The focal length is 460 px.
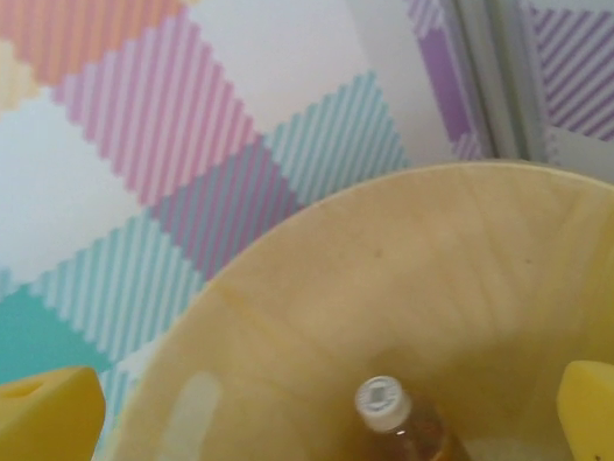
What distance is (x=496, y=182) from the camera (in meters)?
0.238

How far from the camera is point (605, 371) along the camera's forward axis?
8.1 cm

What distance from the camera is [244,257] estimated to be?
0.278 metres

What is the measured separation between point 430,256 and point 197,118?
0.166 meters

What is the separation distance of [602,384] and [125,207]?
0.271 metres

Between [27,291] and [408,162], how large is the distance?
27.4 centimetres

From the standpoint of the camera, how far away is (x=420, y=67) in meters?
0.317

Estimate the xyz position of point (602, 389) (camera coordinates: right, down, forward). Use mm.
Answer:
(52, 28, 78)

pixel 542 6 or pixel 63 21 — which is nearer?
pixel 63 21

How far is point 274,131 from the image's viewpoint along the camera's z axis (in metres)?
0.301

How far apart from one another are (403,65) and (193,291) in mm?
217

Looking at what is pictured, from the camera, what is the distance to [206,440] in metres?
0.277

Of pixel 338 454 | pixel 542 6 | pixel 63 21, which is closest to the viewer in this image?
pixel 63 21

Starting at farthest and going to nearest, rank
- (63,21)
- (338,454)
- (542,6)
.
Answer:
1. (338,454)
2. (542,6)
3. (63,21)

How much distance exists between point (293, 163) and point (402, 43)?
0.110 metres

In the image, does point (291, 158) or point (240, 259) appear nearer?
point (240, 259)

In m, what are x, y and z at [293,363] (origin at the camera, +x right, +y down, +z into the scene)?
(-0.009, 0.085, 0.298)

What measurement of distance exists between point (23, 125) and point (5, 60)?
0.034 m

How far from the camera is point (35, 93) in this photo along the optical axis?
24.5 centimetres

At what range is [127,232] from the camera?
0.972 feet

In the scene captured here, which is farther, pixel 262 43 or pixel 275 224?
pixel 275 224

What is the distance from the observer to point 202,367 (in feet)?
0.896

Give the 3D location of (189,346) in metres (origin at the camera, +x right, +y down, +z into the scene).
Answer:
(-0.067, 0.066, 0.267)
